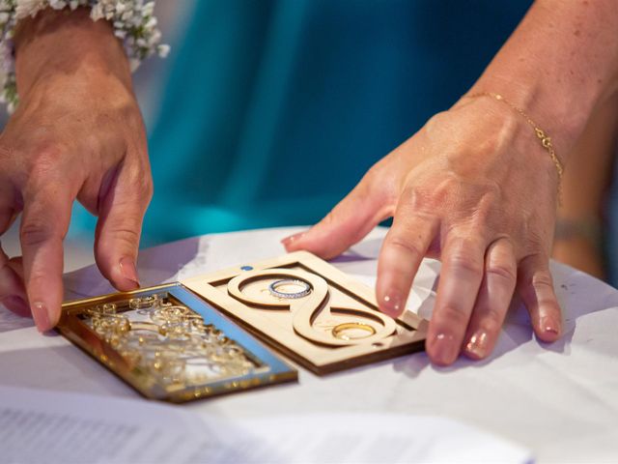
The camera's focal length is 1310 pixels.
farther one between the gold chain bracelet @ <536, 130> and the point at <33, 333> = gold chain bracelet @ <536, 130>
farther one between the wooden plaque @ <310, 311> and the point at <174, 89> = point at <174, 89>
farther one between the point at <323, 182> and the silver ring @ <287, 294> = point at <323, 182>
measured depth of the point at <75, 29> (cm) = 68
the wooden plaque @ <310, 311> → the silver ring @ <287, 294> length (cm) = 2
